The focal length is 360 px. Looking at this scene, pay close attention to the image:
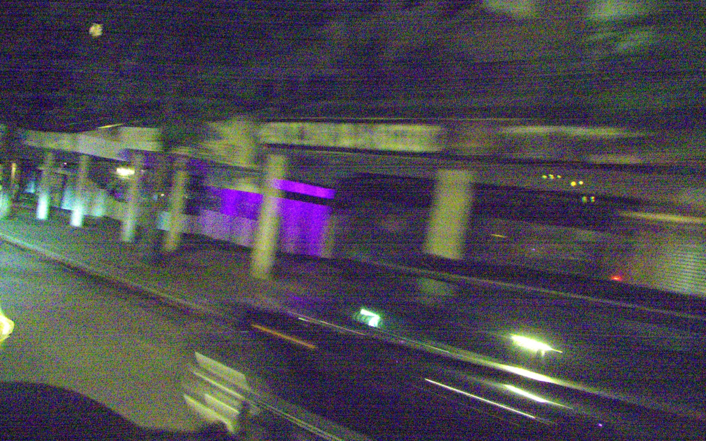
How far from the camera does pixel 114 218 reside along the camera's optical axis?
15.2m

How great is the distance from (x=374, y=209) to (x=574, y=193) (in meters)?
4.16

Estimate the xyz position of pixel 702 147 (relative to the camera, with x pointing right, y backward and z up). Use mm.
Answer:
(3068, -3203, 702)

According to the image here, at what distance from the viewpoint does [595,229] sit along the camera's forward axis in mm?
6515

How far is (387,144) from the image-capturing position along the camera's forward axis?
6240 millimetres

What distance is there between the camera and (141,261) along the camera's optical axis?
27.5ft

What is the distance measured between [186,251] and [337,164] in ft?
16.9

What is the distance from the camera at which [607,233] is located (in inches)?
252

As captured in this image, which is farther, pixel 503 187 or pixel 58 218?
pixel 58 218

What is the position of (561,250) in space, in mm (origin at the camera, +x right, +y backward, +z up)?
(3857, -6767, -361)

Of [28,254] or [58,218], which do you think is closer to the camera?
[28,254]

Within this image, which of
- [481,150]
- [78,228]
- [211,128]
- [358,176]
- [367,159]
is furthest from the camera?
[78,228]

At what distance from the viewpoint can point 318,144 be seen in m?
7.03

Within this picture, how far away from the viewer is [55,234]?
35.4ft

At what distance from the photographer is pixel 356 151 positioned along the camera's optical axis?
6627 mm

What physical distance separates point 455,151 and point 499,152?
648 mm

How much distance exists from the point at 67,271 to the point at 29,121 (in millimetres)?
11589

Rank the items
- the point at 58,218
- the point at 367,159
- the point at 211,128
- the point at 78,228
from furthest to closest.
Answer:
the point at 58,218
the point at 78,228
the point at 211,128
the point at 367,159

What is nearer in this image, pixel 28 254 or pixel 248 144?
pixel 28 254

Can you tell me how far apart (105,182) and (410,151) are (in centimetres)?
1871

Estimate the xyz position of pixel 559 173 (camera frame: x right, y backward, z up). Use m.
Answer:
(2.97, -5.27, 0.80)

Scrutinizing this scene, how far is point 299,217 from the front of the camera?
37.5ft

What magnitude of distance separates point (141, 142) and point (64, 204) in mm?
11594
